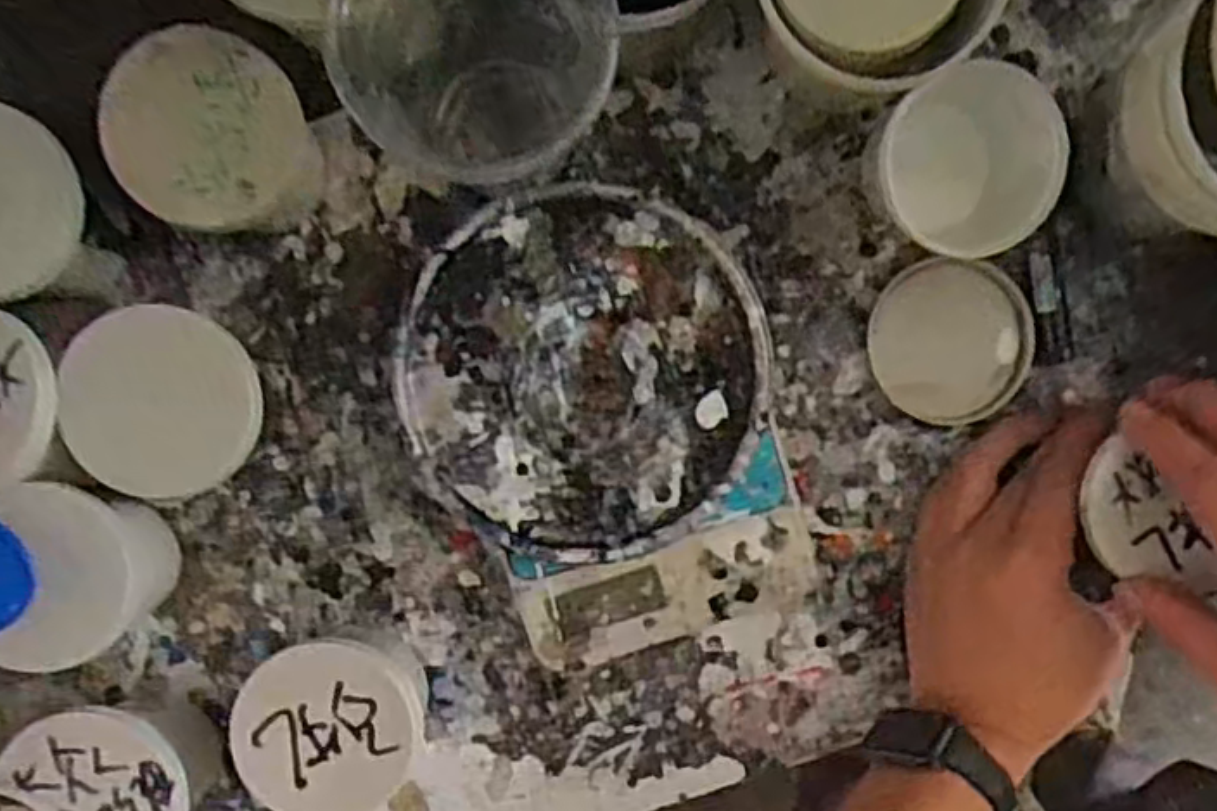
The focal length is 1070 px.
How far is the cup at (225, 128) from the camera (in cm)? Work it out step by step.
Edge pixels: (98, 136), (317, 138)
True size ≈ 8.8 cm
Size in pixels = √((317 − 98)² + (138 − 136)²) = 219 px
Depth = focal length × true size ÷ size in pixels = 1070 × 8.8 ÷ 219 = 43.0 cm
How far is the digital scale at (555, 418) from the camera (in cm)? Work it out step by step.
Edge pixels: (527, 188), (665, 643)
True size ≈ 20.5 cm
Size in pixels = √((665 − 527)² + (643 − 188)²) = 475 px
Depth = focal length × true size ÷ size in pixels = 1070 × 20.5 ÷ 475 = 46.2 cm
